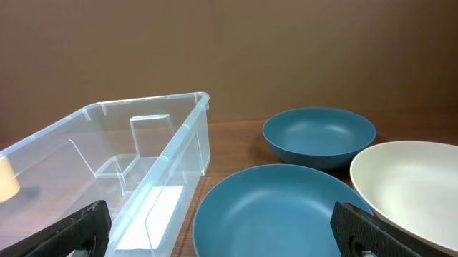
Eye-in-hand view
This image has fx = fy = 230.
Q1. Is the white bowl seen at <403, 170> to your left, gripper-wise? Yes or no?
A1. no

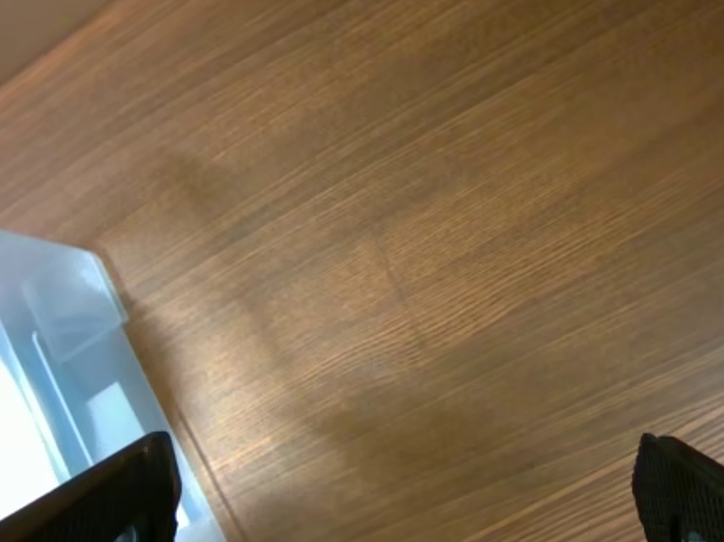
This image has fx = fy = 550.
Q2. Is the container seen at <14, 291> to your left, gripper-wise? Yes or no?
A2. yes

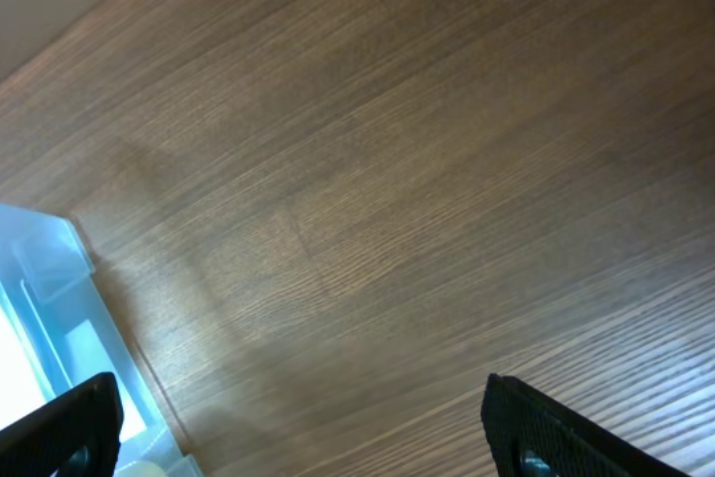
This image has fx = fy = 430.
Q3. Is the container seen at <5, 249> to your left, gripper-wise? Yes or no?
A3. yes

